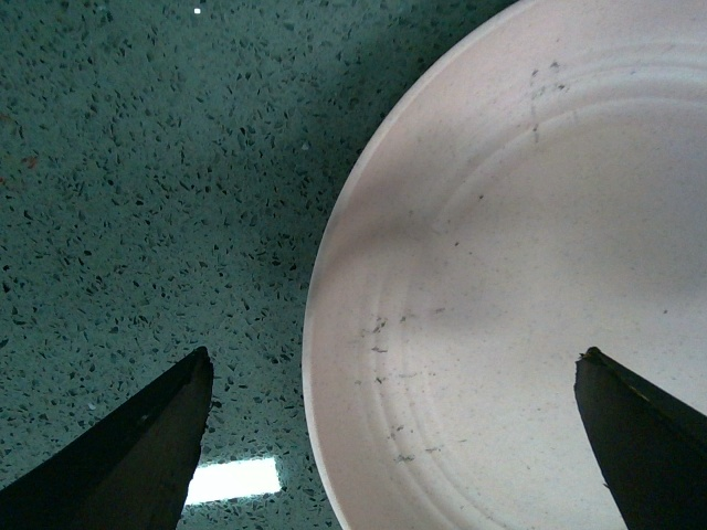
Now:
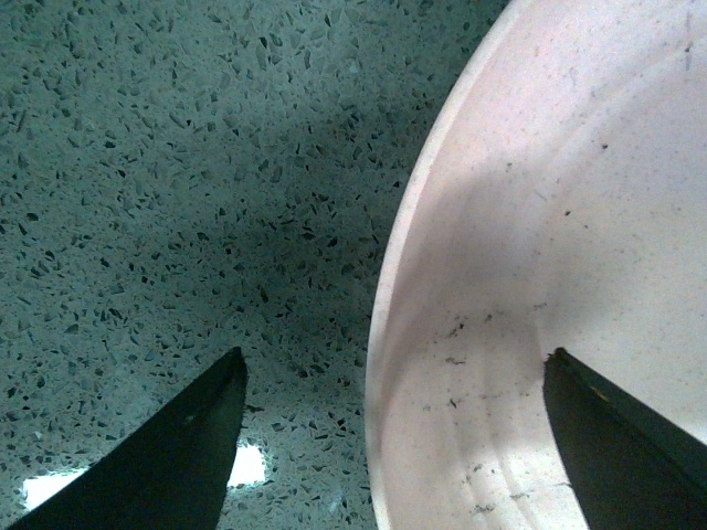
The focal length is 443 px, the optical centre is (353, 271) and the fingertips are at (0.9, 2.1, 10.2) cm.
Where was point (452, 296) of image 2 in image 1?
[374, 304]
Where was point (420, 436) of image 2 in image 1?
[353, 402]
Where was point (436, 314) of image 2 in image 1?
[363, 316]
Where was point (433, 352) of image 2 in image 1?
[361, 343]
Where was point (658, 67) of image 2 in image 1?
[515, 141]
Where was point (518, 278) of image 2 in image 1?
[423, 291]
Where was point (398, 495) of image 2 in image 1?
[334, 445]
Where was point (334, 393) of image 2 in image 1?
[297, 375]
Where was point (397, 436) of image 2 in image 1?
[334, 401]
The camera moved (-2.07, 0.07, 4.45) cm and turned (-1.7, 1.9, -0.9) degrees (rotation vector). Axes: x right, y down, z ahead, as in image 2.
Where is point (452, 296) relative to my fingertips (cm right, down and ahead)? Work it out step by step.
Match in image 1: (374, 304)
Lens distortion: small
Corrected for the turn = (374, 304) rotated by (1.7, -1.9, 0.9) degrees = (359, 291)
Disparity in x = 359 - 452 = -93 px
Pixels from centre = 359 - 353 = 6 px
Depth = (focal length * move right - pixels from centre * move ahead) / disparity = (443 * (-2.07) - 6 * 4.45) / (-93) = (-917.01 - 26.7) / (-93) = -943.71 / (-93) = 10.1 cm
Right of the camera = (x - centre x) * depth / focal length = (452 - 353) * 10.1 / 443 = 2.3 cm
Down from the camera = (y - centre y) * depth / focal length = (296 - 271) * 10.1 / 443 = 0.6 cm
From the fingertips = (right, down, depth) - fingertips = (2.3, 0.6, 10.1) - (0.9, 2.1, 10.2) = (1.4, -1.5, -0.1) cm
Would the fingertips close on that exact spot? maybe
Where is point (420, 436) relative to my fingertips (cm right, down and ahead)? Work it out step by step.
Match in image 1: (353, 402)
Lens distortion: small
Corrected for the turn = (353, 402) rotated by (1.7, -1.9, 0.9) degrees = (336, 388)
Disparity in x = 336 - 420 = -84 px
Pixels from centre = 336 - 353 = -17 px
Depth = (focal length * move right - pixels from centre * move ahead) / disparity = (443 * (-2.07) - (-17) * 4.45) / (-84) = (-917.01 - (-75.65)) / (-84) = -841.36 / (-84) = 10.0 cm
Right of the camera = (x - centre x) * depth / focal length = (420 - 353) * 10.0 / 443 = 1.5 cm
Down from the camera = (y - centre y) * depth / focal length = (436 - 271) * 10.0 / 443 = 3.7 cm
From the fingertips = (right, down, depth) - fingertips = (1.5, 3.7, 10.0) - (0.9, 2.1, 10.2) = (0.6, 1.6, -0.2) cm
Would the fingertips close on that exact spot? maybe
